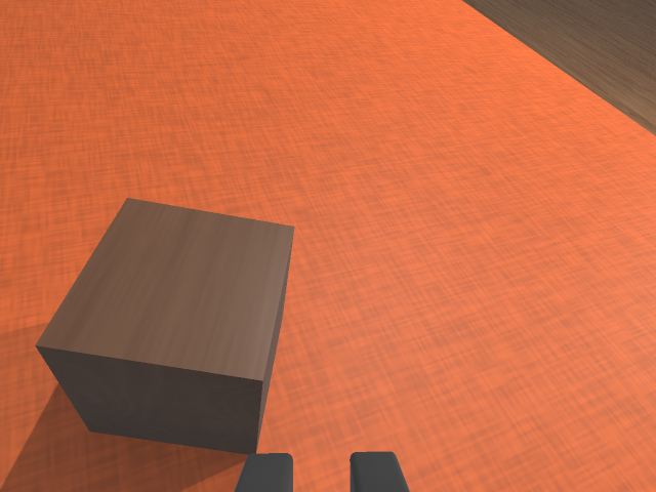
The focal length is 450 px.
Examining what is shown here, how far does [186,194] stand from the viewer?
0.262 metres

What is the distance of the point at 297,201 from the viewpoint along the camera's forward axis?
273mm

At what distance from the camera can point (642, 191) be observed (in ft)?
1.113

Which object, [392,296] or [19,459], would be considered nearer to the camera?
[19,459]

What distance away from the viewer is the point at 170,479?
161mm

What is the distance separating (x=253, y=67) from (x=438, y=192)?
198 mm

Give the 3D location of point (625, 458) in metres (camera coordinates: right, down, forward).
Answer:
(0.128, 0.092, 0.192)

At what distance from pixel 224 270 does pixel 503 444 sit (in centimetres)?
13.8

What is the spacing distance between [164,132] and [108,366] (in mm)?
210

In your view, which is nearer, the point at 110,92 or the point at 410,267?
the point at 410,267

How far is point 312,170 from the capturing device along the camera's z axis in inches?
11.64

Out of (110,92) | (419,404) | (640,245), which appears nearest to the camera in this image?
(419,404)

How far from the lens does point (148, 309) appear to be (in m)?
0.135

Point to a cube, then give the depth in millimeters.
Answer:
[174,327], 132 millimeters

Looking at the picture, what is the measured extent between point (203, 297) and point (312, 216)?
0.133 meters

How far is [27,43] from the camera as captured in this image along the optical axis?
351mm

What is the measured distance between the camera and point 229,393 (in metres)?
0.132

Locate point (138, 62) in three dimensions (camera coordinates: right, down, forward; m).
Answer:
(-0.152, -0.148, 0.358)
